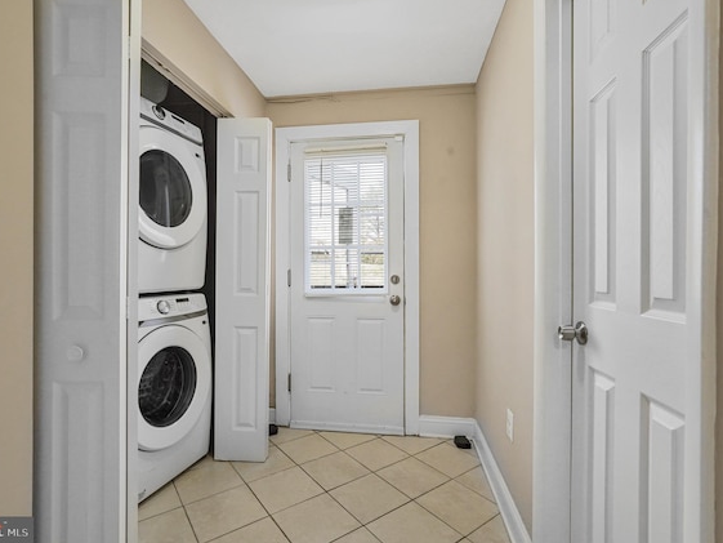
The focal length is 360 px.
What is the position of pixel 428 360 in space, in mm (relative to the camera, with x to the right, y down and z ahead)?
(469, 625, 2517)

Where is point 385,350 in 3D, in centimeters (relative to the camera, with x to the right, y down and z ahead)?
(17, 56, 255)

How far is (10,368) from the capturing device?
2.89ft

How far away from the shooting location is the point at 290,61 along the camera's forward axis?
2.22 meters

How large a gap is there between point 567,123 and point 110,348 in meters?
1.56

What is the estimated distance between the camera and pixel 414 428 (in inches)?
97.8

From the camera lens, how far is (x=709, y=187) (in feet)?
1.76

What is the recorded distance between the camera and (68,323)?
1.00 meters

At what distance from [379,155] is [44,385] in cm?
222

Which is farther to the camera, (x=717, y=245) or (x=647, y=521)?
(x=647, y=521)

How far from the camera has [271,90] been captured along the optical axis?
2583mm

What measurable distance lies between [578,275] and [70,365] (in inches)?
60.2

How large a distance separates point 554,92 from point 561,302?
27.2 inches

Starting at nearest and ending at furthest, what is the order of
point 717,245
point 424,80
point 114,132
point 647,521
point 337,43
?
point 717,245 → point 647,521 → point 114,132 → point 337,43 → point 424,80

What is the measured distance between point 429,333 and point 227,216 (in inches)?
60.7

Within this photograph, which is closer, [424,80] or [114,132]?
[114,132]

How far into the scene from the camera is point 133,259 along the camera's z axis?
1.07 m

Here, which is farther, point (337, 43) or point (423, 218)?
point (423, 218)

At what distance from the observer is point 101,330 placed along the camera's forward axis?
100cm

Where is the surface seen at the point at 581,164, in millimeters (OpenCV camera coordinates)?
(685, -333, 1121)

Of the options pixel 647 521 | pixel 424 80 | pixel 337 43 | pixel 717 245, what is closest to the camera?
pixel 717 245

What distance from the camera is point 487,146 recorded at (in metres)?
2.11

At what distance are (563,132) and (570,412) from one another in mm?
901
